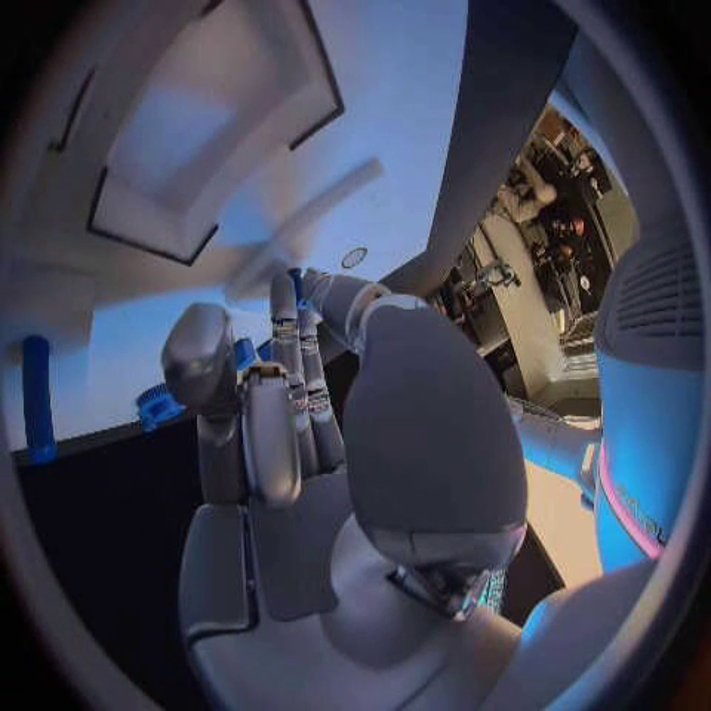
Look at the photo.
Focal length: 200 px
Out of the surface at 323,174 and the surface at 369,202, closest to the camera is the surface at 323,174.
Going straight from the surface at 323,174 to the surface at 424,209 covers 4 inches.
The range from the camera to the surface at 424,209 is 6 inches.
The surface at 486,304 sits 50 inches from the camera.
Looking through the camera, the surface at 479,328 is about 50 inches away.
